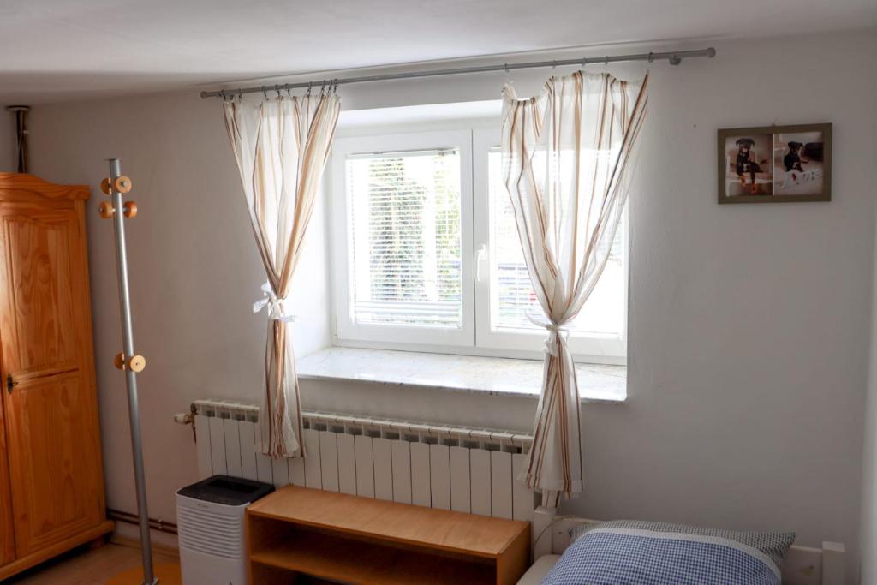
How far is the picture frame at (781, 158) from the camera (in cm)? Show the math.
Edge pixels: (717, 163), (832, 163)
Physical size ≈ 38.4 cm
Size in pixels = 832 - 717 = 115 px
Focal length ≈ 780 px
Depth = focal length · physical size / size in pixels = 780 · 38.4 / 115 = 260.5 cm
